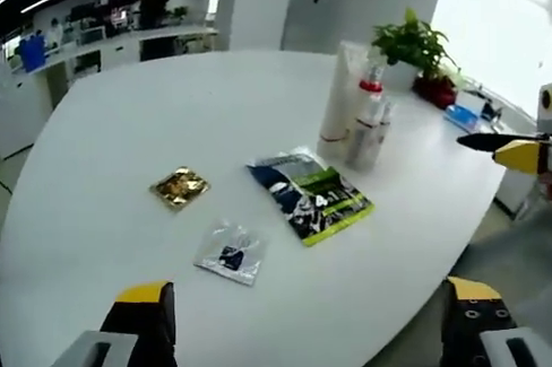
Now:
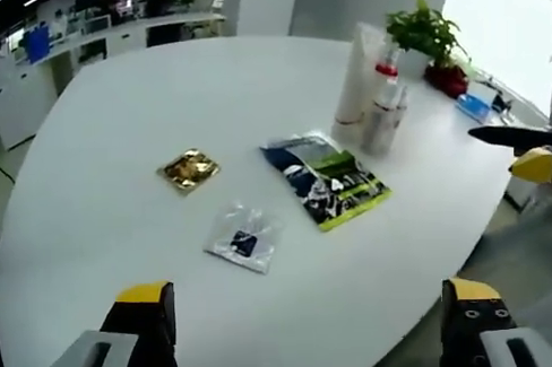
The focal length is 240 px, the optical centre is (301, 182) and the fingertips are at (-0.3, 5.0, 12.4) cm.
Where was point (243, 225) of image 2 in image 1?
[231, 241]
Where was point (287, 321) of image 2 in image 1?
[274, 330]
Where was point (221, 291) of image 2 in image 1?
[210, 303]
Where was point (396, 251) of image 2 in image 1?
[379, 263]
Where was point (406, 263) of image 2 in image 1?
[389, 275]
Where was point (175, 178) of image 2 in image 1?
[167, 196]
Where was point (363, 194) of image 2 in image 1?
[347, 209]
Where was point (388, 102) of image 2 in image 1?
[371, 118]
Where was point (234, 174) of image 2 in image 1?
[223, 191]
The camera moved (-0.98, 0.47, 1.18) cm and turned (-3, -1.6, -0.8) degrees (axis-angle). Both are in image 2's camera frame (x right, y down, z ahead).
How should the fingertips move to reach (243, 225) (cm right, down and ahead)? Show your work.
Same point in image 1: (231, 241)
Lens distortion: small
With the camera's turn undone = (231, 241) rotated by (3, 1.6, 0.8) degrees = (238, 227)
Shift in x = 238 - 243 = -5 px, too small to triangulate
Depth by eye ≈ 22.8 cm
Right of the camera ≈ -5.7 cm
Down from the camera ≈ 4.3 cm
Offset = (right, down, depth) - fingertips = (-5.7, 4.3, 22.8) - (-0.3, 5.0, 12.4) = (-5.4, -0.7, 10.4) cm
Between the fingers? no
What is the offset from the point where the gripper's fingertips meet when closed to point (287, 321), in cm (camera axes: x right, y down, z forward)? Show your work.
Same point in image 1: (274, 330)
Lens distortion: too large to triangulate
Depth by eye ≈ 16.7 cm
Right of the camera ≈ -1.1 cm
Down from the camera ≈ 11.0 cm
Offset = (right, down, depth) - fingertips = (-1.1, 11.0, 16.7) - (-0.3, 5.0, 12.4) = (-0.8, 6.0, 4.3) cm
Between the fingers? no
